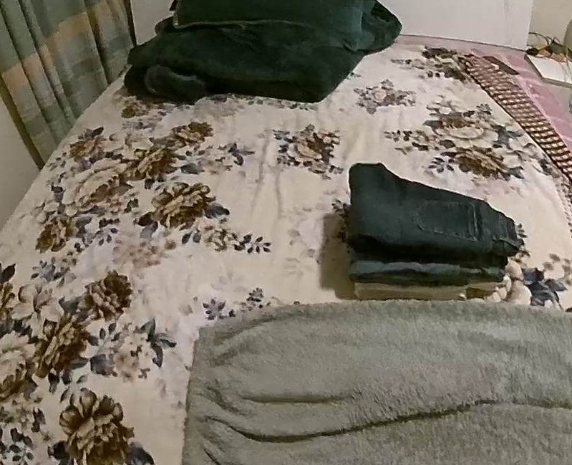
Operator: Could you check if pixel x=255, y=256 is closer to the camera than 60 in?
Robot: yes
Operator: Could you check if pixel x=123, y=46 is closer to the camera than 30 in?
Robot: no
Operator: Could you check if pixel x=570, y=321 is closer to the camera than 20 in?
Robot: no
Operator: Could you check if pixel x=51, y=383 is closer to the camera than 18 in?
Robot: no
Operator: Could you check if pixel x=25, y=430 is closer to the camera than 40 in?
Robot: yes
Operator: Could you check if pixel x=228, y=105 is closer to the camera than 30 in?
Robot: no
